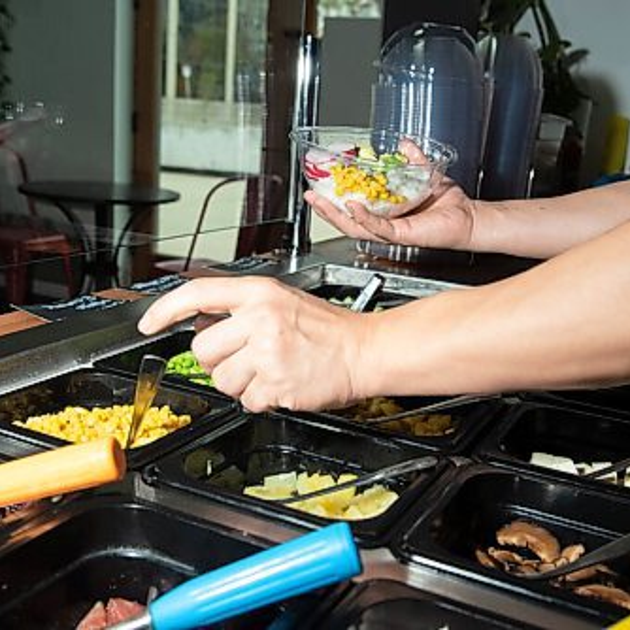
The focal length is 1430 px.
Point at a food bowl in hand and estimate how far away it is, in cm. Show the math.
Location: (370, 166)
Edge pixels: (300, 157), (442, 176)
Apparent size = √((442 - 300)² + (176 - 157)²) = 143 px
Actual size ≈ 12.0 cm
Depth = focal length · actual size / apparent size = 1430 · 12.0 / 143 = 120.0 cm
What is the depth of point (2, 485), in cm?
77.1
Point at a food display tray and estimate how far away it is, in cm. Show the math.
Location: (281, 455)
Edge pixels: (146, 466), (432, 478)
Apparent size = √((432 - 146)² + (478 - 466)²) = 286 px
Actual size ≈ 19.0 cm
Depth = focal length · actual size / apparent size = 1430 · 19.0 / 286 = 95.0 cm
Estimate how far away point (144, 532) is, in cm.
82.9
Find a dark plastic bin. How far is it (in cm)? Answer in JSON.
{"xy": [561, 519], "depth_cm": 89.8}
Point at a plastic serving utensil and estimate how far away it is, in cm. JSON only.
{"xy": [23, 480], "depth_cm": 77.0}
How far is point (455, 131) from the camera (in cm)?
141.6
